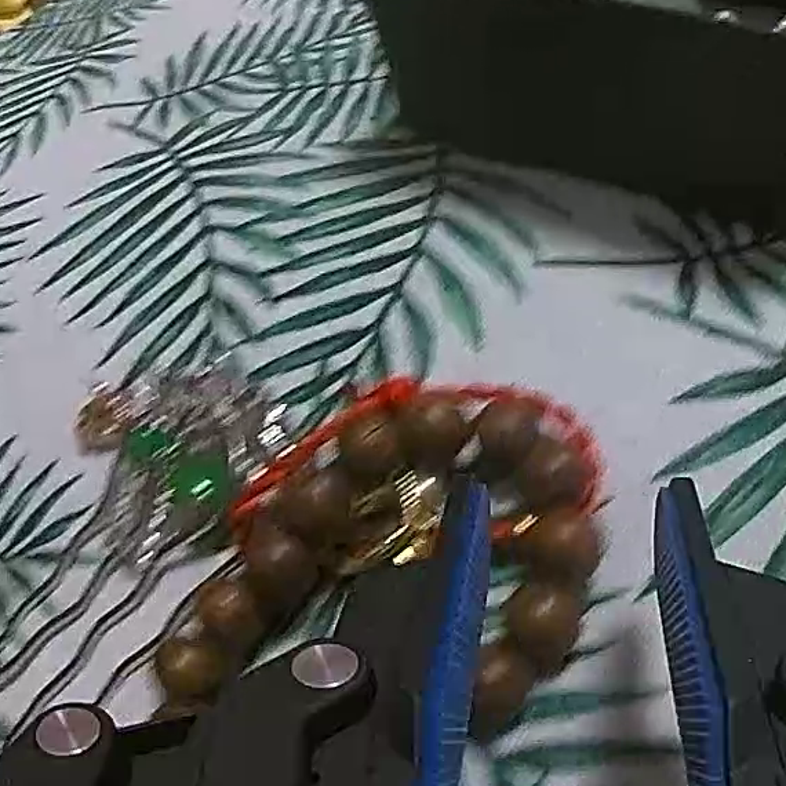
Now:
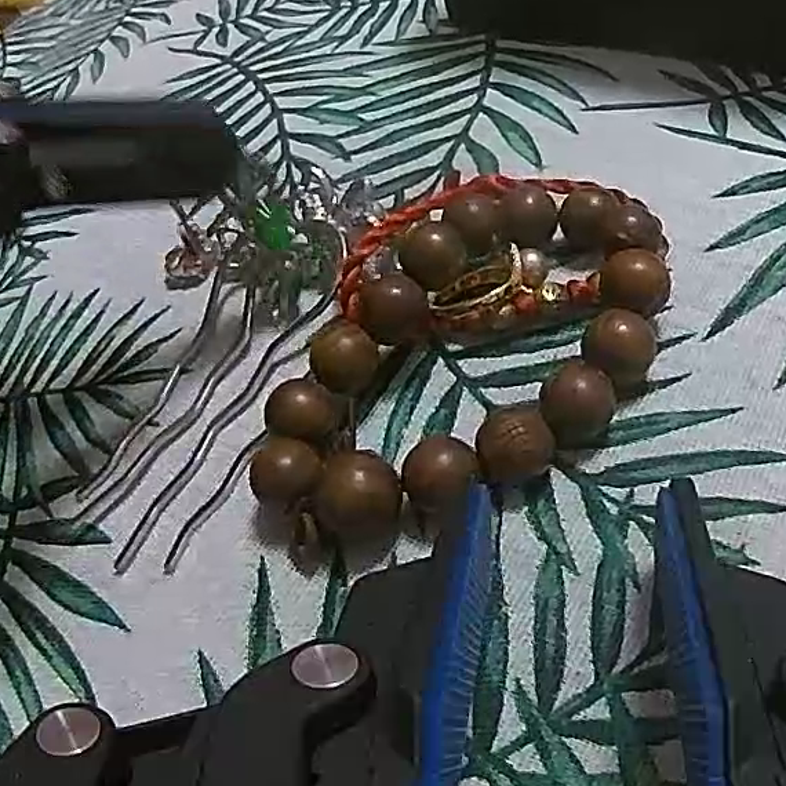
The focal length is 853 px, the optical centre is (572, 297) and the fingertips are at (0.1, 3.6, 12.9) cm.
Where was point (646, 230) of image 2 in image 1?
[575, 478]
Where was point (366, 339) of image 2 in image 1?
[296, 544]
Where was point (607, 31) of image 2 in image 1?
[575, 163]
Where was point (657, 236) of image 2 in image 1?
[590, 483]
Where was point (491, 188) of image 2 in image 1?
[395, 404]
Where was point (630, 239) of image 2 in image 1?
[557, 489]
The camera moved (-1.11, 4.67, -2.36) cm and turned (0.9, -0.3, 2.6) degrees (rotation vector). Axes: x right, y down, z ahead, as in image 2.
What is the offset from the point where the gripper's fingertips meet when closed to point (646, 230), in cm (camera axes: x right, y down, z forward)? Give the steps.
Same point in image 1: (575, 478)
Lens distortion: small
Without the rotation = (575, 478) rotated by (-0.9, 0.3, -2.6) degrees = (588, 492)
Shift in y = 492 - 230 = 262 px
Pixels from centre = 492 - 297 = 195 px
Depth = (focal length * move down - pixels from centre * move ahead) / shift = (853 * 4.67 - 195 * (-2.36)) / 262 = (3983.51 - (-460.2)) / 262 = 4443.71 / 262 = 17.0 cm
Right of the camera = (x - centre x) * depth / focal length = (646 - 572) * 17.0 / 853 = 1.5 cm
Down from the camera = (y - centre y) * depth / focal length = (230 - 297) * 17.0 / 853 = -1.3 cm
Offset = (right, down, depth) - fingertips = (1.5, -1.3, 17.0) - (0.1, 3.6, 12.9) = (1.4, -4.9, 4.1) cm
Between the fingers? no
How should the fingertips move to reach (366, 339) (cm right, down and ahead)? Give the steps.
Same point in image 1: (296, 544)
Lens distortion: too large to triangulate
Estimated depth: about 16.0 cm
Right of the camera = (x - centre x) * depth / focal length = (366 - 572) * 16.0 / 853 = -3.9 cm
Down from the camera = (y - centre y) * depth / focal length = (339 - 297) * 16.0 / 853 = 0.8 cm
Offset = (right, down, depth) - fingertips = (-3.9, 0.8, 16.0) - (0.1, 3.6, 12.9) = (-4.0, -2.8, 3.1) cm
Between the fingers? no
